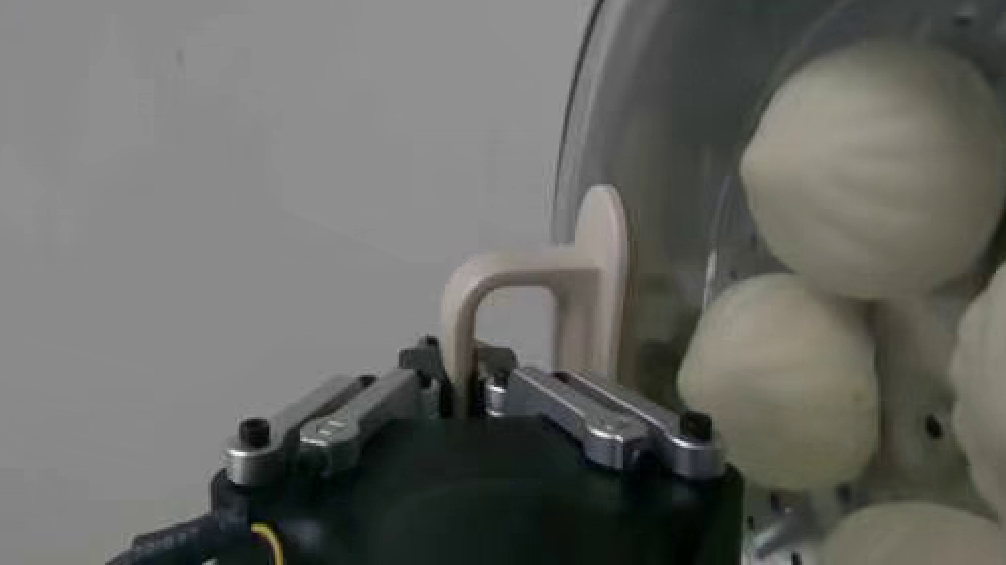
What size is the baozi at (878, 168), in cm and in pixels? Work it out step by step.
Real size ≈ 7.3 cm
Edges: (829, 52), (929, 287)
Size in the image = √((929 − 829)² + (287 − 52)²) = 255 px
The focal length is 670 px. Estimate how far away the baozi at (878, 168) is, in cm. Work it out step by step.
Distance = focal length × real size ÷ size in the image = 670 × 7.3 ÷ 255 = 19.2 cm
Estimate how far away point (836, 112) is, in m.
0.18
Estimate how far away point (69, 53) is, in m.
0.46
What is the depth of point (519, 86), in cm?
46.7
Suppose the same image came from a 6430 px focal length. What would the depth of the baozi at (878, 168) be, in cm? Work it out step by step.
Distance = focal length × real size ÷ size in the image = 6430 × 7.3 ÷ 255 = 184.1 cm
